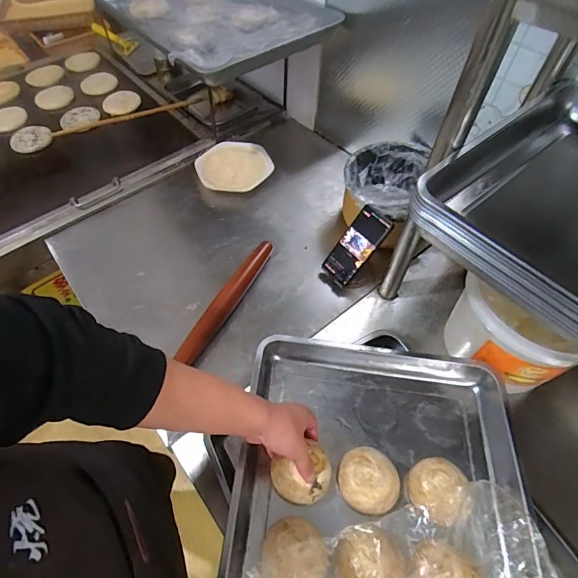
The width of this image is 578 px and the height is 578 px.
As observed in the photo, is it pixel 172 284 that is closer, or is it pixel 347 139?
pixel 172 284

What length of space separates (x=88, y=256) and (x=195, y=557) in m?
1.11

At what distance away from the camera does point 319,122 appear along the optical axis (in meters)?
1.31

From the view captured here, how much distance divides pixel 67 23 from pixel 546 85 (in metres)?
2.16

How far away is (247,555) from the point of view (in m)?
0.57

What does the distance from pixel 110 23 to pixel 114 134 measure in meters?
0.81

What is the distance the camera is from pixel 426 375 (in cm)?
73.5

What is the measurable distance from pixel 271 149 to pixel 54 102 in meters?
0.88

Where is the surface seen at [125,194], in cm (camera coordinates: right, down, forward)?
(-47.6, -27.4, 110.3)

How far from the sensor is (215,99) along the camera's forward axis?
1501mm

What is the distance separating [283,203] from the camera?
1.11 m

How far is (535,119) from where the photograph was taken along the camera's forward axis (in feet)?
2.08

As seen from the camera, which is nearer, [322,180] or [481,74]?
[481,74]

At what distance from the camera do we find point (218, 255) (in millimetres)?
984

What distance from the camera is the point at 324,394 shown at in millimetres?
718

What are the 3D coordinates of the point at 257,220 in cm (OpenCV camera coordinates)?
(-8.8, -18.7, 105.4)

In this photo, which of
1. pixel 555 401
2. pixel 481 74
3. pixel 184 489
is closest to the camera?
pixel 481 74

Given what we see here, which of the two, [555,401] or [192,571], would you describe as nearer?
[555,401]

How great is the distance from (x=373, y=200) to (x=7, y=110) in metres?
1.45

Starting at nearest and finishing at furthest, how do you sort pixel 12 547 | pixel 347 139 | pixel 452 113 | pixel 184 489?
pixel 12 547, pixel 452 113, pixel 347 139, pixel 184 489

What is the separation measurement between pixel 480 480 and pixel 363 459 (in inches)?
6.92

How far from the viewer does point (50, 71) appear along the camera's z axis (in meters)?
1.73

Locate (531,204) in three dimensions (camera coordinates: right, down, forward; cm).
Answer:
(44.7, -16.0, 77.4)
